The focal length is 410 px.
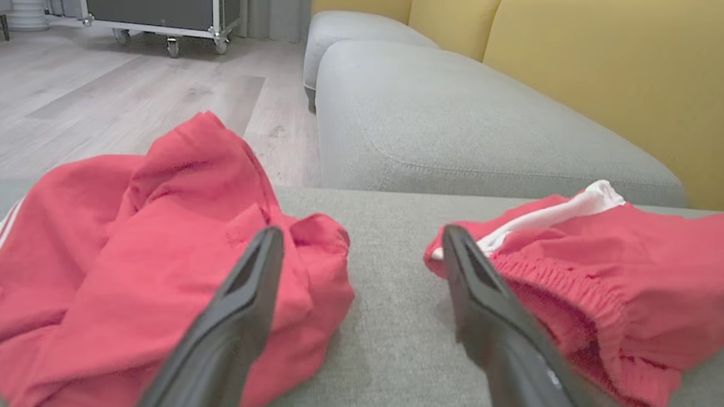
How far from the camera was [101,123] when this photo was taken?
1344mm

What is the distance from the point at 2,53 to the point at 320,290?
2552 millimetres

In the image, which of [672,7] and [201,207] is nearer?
[201,207]

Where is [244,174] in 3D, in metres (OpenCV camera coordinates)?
(-0.061, -0.015, 0.213)

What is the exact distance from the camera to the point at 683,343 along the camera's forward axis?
0.187 metres

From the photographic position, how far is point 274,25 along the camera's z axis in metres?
3.224

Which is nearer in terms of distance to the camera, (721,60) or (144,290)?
(144,290)

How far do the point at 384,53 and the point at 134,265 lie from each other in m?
1.093

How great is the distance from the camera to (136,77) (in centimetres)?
184.9

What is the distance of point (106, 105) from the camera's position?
149.8cm

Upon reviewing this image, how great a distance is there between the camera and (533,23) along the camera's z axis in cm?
124.5

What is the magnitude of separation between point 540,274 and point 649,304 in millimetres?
48

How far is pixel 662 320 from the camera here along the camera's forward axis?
180mm

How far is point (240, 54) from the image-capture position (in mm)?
2579

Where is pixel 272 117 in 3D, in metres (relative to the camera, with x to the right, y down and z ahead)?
(-0.355, -0.340, 1.623)

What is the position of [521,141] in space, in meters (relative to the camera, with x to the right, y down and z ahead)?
(0.248, -0.095, 0.635)

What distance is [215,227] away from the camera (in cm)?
19.6

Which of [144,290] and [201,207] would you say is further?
[201,207]

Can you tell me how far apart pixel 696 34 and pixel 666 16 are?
0.298 feet

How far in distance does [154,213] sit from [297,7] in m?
3.386

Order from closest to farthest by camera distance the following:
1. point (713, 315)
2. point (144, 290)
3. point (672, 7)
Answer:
point (144, 290)
point (713, 315)
point (672, 7)

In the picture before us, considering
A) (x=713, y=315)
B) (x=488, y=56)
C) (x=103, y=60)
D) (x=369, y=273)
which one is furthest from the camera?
(x=103, y=60)

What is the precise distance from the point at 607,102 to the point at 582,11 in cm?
29.0
